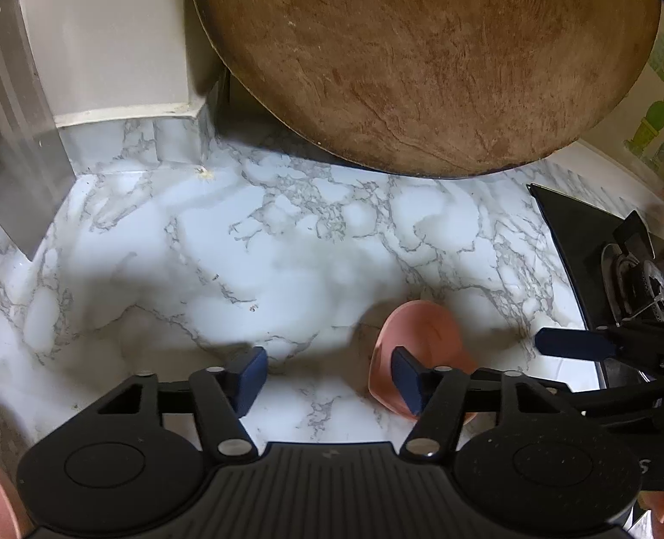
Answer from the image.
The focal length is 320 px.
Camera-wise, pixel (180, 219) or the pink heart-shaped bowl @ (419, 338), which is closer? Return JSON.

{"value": "pink heart-shaped bowl @ (419, 338)"}

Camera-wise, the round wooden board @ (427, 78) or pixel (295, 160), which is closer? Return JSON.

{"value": "round wooden board @ (427, 78)"}

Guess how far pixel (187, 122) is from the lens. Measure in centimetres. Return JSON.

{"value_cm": 20}

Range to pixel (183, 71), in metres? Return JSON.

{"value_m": 0.17}

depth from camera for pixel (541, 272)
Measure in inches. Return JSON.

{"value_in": 10}

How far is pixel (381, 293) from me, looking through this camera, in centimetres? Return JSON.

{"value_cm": 21}

